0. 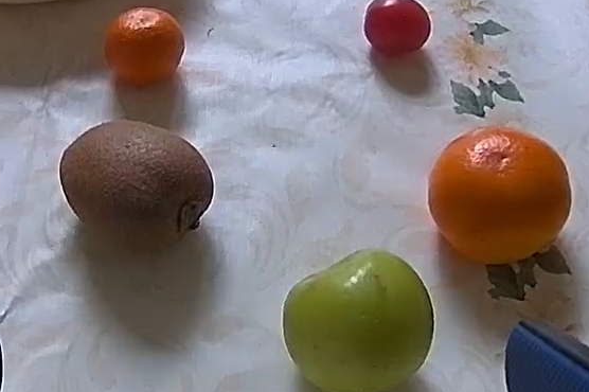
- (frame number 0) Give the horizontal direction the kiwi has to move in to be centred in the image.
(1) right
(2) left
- (1)
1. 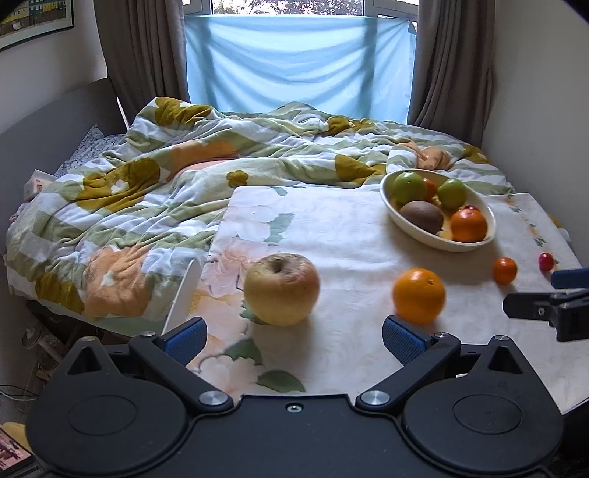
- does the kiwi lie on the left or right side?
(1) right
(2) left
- (1)
